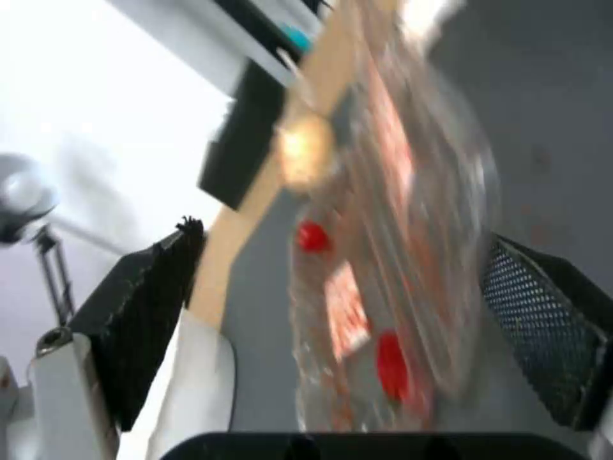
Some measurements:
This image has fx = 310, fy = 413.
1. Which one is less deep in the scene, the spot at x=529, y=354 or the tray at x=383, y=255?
The spot at x=529, y=354.
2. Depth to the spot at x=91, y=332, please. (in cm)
7.1 cm.
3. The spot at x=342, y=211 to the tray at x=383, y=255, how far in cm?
7.6 cm.
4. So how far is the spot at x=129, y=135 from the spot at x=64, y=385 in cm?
76.9 cm.
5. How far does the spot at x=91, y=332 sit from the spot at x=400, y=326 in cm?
18.1 cm.
